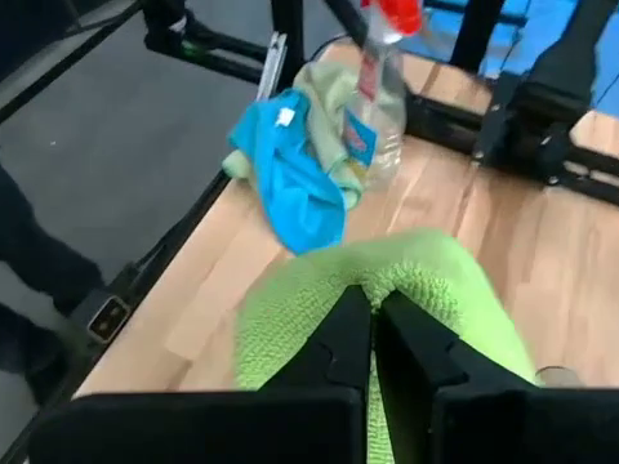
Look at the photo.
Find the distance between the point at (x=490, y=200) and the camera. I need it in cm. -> 56.8
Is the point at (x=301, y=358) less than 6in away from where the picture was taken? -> Yes
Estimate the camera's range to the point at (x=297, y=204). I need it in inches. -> 21.2
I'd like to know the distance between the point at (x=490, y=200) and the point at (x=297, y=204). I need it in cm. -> 27.0
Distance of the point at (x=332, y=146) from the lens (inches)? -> 21.6
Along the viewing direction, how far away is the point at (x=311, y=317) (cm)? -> 11.6
